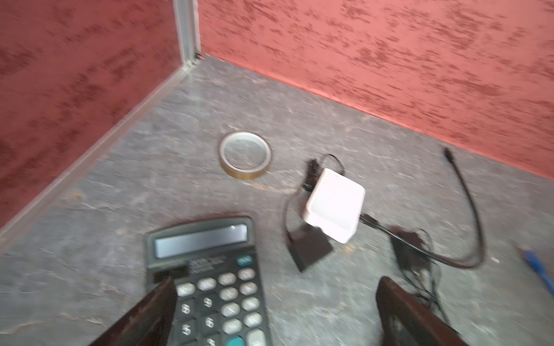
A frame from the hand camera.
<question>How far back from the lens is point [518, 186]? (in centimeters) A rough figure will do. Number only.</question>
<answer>48</answer>
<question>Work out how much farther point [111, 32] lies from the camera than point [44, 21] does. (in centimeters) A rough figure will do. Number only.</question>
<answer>9</answer>
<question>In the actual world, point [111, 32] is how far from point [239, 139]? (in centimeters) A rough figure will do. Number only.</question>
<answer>26</answer>
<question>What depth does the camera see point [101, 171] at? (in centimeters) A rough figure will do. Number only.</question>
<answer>29</answer>
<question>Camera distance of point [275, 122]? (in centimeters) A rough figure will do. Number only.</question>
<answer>43</answer>
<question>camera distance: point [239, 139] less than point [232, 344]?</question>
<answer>no</answer>
